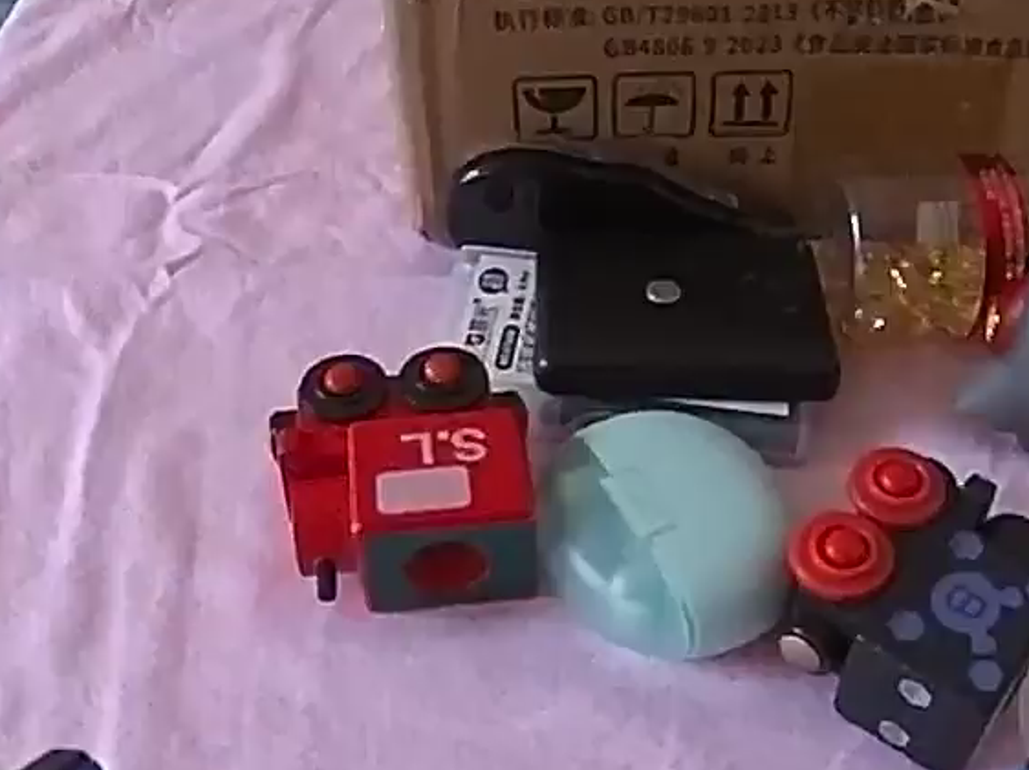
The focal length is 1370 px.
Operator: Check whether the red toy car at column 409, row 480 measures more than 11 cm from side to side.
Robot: No.
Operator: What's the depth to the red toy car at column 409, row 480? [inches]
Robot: 10.5 in.
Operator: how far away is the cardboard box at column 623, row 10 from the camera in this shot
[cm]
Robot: 30.7 cm.
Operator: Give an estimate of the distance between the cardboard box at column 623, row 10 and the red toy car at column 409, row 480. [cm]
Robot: 12.4 cm.
